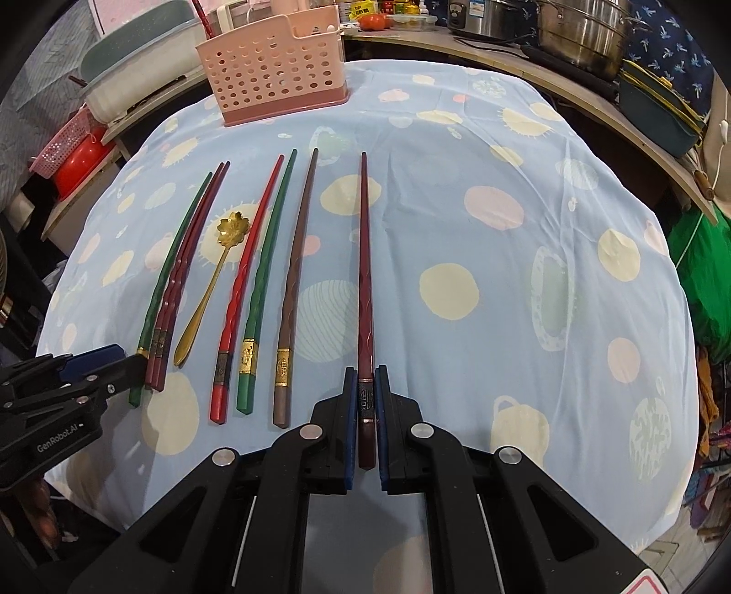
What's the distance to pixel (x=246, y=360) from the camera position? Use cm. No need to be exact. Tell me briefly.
The camera is separated from pixel (x=246, y=360) by 14 cm.
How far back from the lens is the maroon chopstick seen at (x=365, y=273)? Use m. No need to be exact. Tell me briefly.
Measured from the camera, the maroon chopstick seen at (x=365, y=273) is 0.16 m away.
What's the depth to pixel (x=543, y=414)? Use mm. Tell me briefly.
The camera is separated from pixel (x=543, y=414) by 116 mm.
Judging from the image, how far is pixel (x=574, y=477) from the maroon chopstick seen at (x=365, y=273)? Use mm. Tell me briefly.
The Euclidean distance from pixel (x=574, y=477) to the maroon chopstick seen at (x=365, y=273) measures 163 mm.
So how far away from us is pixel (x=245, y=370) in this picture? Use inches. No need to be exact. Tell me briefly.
Pixel (x=245, y=370) has a depth from the camera of 5 in.
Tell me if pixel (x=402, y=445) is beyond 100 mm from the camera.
No.
